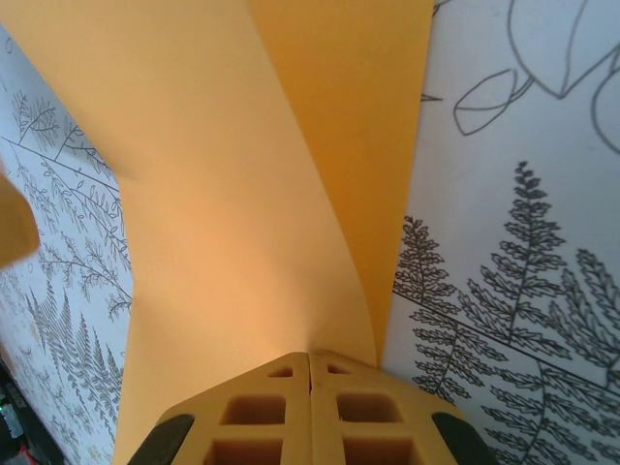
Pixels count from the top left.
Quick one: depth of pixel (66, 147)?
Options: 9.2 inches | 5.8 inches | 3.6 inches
5.8 inches
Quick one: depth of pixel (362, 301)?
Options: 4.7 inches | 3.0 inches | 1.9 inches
3.0 inches
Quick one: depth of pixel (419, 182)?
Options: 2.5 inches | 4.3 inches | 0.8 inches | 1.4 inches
2.5 inches
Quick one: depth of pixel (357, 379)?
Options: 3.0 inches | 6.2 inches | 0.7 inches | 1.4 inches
3.0 inches
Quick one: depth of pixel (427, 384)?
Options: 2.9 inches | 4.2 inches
2.9 inches
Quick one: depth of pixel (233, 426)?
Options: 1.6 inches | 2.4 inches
2.4 inches
